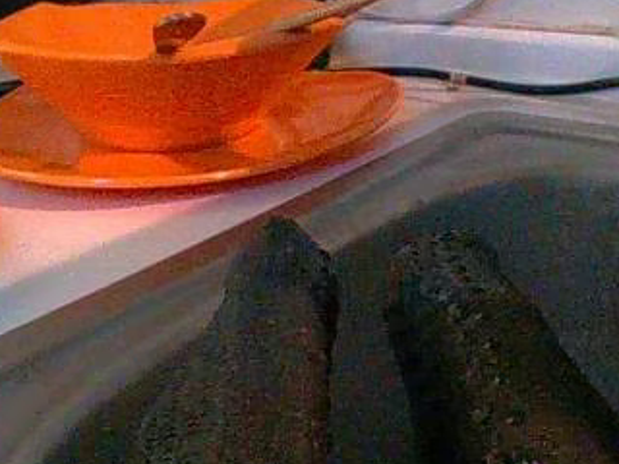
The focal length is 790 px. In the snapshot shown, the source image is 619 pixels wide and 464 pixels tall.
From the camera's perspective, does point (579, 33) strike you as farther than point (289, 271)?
Yes

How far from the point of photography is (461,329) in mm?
78

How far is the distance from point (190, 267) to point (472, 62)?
11.18 inches

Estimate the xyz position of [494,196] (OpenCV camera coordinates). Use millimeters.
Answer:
(82, -16, 345)

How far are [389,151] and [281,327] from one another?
30.7 cm

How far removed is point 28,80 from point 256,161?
0.357 ft

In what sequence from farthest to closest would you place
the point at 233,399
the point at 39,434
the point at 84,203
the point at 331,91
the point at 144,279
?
the point at 331,91
the point at 84,203
the point at 144,279
the point at 39,434
the point at 233,399

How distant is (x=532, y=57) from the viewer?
461 mm

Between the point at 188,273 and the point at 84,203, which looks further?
the point at 84,203

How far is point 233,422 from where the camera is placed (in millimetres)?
64

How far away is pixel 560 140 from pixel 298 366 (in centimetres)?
33.7

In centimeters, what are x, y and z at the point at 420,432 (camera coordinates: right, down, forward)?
(1.1, 2.0, 7.9)

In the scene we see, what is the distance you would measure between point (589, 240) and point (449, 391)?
300 mm

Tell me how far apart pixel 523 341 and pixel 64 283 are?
21.4 centimetres

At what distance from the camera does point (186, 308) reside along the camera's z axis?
244 millimetres

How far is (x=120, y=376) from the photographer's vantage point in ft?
0.708

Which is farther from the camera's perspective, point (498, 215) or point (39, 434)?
point (498, 215)

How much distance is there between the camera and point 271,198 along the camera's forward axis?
330 millimetres

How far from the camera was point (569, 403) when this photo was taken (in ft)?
0.221

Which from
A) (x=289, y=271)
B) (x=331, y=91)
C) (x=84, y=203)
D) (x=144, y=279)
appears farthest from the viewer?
(x=331, y=91)

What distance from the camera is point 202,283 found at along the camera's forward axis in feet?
0.845

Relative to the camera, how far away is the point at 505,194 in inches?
13.66

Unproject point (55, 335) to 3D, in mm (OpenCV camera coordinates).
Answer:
(-74, 30, 225)
